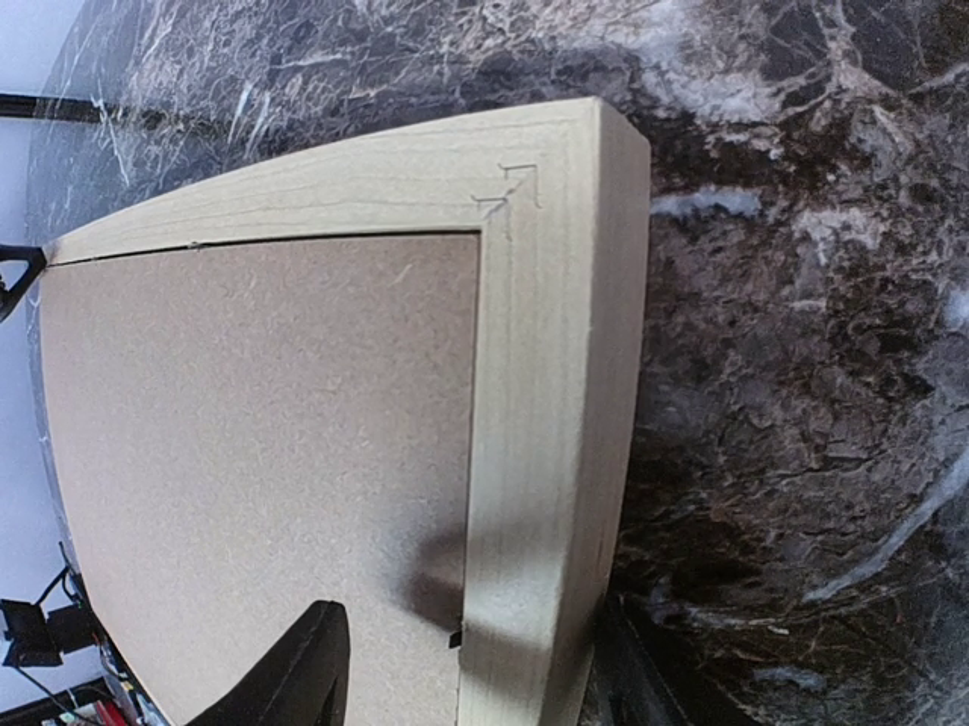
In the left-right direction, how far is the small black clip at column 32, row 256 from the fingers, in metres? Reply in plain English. The horizontal offset in the image from the tool tip to the small black clip at column 32, row 256 is 0.323 m to the left.
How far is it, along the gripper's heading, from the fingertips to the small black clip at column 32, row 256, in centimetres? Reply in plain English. Moving straight along its axis, the tool tip reaches the level of the small black clip at column 32, row 256 after 22.4 cm.
